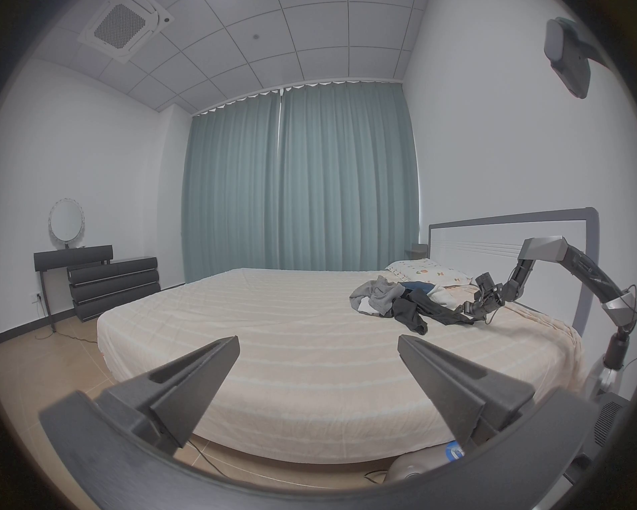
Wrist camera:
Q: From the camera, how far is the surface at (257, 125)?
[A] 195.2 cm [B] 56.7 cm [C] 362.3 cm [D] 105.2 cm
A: A
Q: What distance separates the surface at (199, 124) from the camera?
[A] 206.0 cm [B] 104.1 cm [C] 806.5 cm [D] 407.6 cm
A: A
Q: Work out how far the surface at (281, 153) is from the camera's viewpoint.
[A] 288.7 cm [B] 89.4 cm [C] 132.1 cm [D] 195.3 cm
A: D
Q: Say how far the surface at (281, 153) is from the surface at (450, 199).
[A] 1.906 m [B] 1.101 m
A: A
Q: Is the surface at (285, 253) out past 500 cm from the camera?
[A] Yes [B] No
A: B
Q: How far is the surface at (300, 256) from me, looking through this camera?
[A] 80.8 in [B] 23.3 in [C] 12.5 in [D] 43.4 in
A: A
